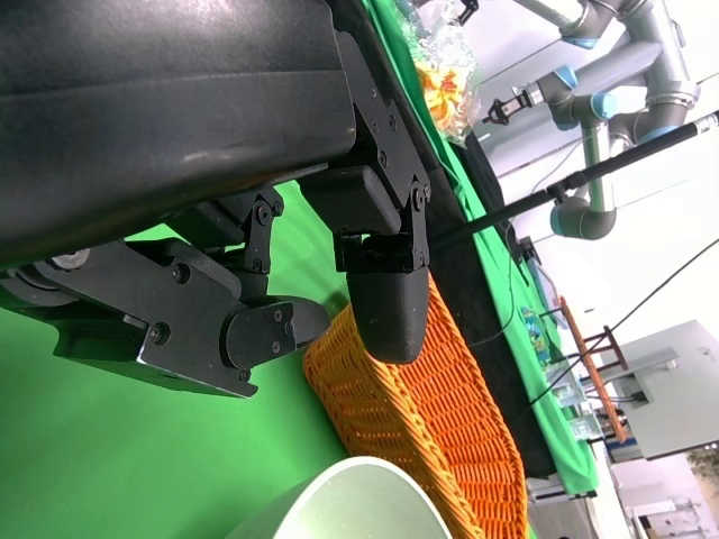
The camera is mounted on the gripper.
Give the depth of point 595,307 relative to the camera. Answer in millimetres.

2041 millimetres

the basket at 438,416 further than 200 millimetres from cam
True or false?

true

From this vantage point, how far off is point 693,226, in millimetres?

1866 millimetres

